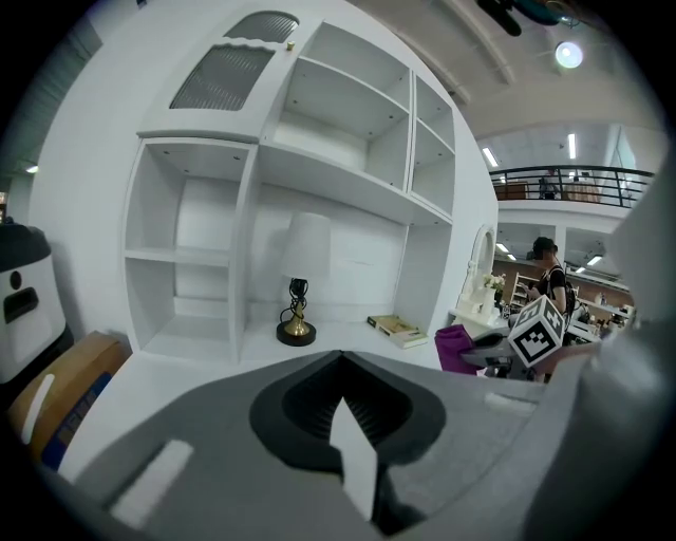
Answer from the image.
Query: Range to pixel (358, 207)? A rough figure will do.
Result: 63 centimeters.
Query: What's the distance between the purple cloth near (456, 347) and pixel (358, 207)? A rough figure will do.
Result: 58 centimeters.
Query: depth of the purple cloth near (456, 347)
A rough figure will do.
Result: 26 centimeters.
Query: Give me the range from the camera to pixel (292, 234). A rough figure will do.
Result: 40 centimeters.
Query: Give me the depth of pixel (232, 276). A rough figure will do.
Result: 28 centimeters.
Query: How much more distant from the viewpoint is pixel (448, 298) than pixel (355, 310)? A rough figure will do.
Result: 39 centimeters.
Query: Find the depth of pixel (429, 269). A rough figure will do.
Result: 64 centimeters.
